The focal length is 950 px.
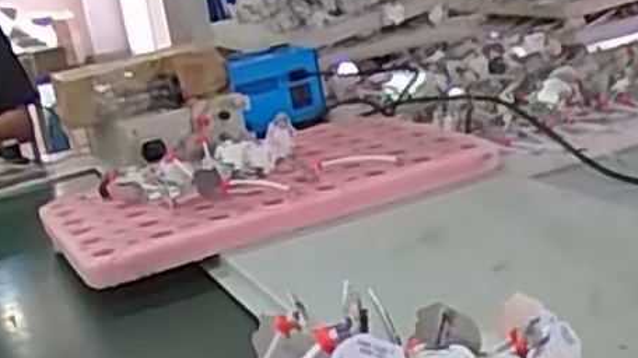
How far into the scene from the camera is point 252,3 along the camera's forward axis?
2.127 m

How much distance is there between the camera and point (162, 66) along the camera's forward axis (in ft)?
5.104

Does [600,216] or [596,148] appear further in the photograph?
[596,148]

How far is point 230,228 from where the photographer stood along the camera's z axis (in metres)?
1.135

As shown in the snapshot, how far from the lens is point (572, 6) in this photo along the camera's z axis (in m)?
2.297

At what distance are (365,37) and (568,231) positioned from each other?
1197 mm

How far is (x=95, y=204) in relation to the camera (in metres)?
1.286

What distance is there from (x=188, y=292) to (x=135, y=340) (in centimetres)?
9.2

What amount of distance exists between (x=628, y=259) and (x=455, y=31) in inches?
52.10

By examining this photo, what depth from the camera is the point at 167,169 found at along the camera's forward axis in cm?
131.2

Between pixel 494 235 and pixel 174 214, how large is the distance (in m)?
0.401

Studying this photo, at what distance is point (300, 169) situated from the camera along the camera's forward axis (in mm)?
1240

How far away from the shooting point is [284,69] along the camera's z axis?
1687 millimetres

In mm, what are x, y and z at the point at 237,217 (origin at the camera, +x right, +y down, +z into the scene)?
(-98, 46, 1145)

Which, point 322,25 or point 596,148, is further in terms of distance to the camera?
point 322,25

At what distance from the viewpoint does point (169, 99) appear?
1.524 m

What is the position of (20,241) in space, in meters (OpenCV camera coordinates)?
(-0.520, 0.108, 1.648)

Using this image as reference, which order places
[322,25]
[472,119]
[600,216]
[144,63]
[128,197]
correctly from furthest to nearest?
[322,25] → [144,63] → [472,119] → [128,197] → [600,216]

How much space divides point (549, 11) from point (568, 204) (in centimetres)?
133.0

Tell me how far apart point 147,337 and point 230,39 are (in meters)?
1.199

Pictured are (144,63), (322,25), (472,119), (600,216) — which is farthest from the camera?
(322,25)

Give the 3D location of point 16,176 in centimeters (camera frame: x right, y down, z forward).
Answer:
(-57.0, -0.4, 178.3)

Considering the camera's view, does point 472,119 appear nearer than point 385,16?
Yes
